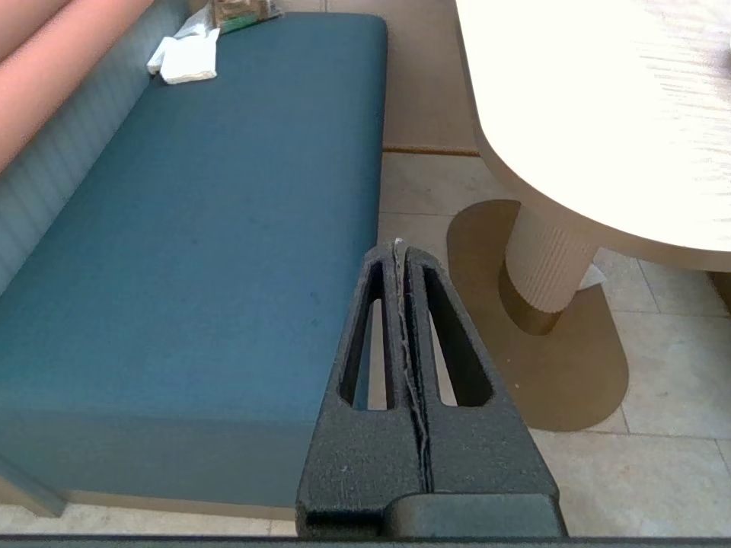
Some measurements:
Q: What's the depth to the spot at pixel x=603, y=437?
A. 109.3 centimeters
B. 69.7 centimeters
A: A
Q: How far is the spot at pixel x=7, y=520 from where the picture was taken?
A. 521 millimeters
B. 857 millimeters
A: B
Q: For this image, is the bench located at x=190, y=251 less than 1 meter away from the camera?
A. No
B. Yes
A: B
